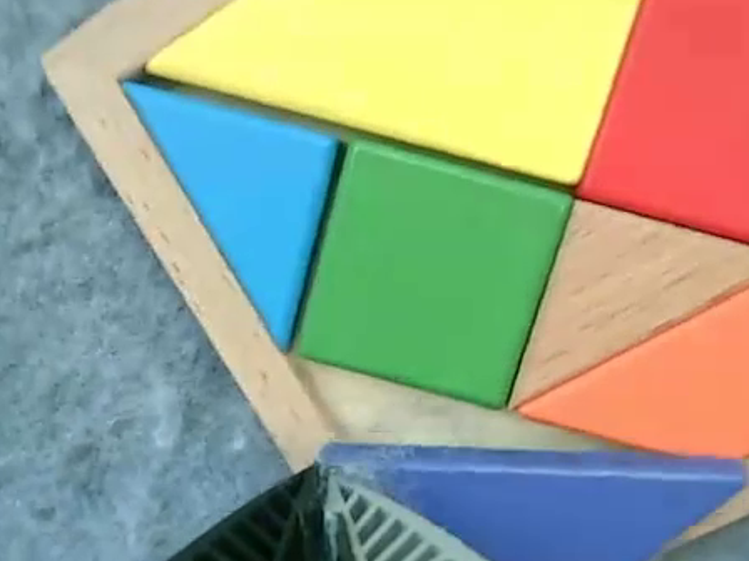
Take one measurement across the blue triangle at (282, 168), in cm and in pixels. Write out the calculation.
True size ≈ 2.4 cm
Edge pixels: (203, 216), (335, 137)
Apparent size = √((335 - 203)² + (216 - 137)²) = 154 px
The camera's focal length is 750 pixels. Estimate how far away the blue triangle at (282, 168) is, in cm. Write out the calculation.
Depth = focal length · true size / apparent size = 750 · 2.4 / 154 = 11.7 cm
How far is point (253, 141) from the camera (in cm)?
11.7
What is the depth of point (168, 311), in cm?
13.5
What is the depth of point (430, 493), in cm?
12.4
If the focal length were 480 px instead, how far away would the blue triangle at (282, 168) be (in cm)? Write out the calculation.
Depth = focal length · true size / apparent size = 480 · 2.4 / 154 = 7.5 cm
